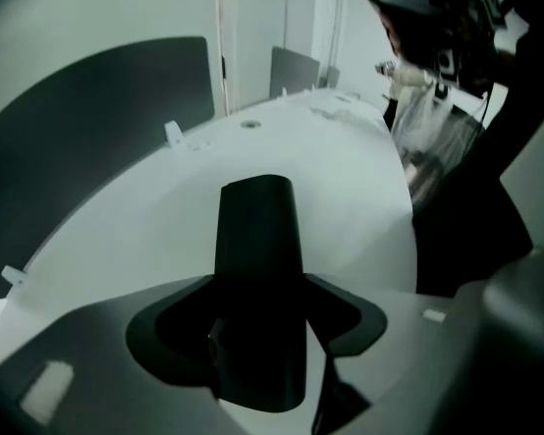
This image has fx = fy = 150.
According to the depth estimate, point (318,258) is 0.194 m from the camera.
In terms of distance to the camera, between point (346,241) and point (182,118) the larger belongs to point (182,118).
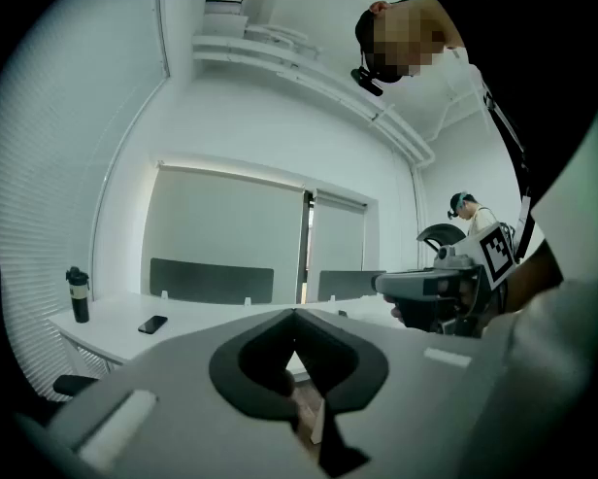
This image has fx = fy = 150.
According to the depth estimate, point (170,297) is 0.672 m from the camera.
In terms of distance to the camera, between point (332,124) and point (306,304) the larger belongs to point (332,124).
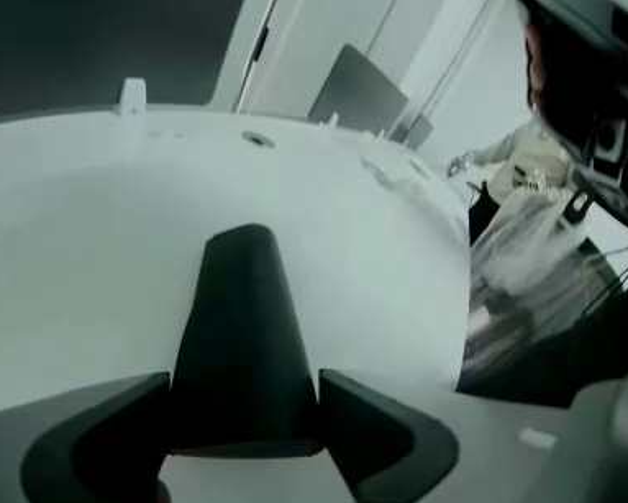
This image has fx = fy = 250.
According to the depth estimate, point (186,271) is 0.183 m from the camera.
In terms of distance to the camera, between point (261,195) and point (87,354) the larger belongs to point (261,195).
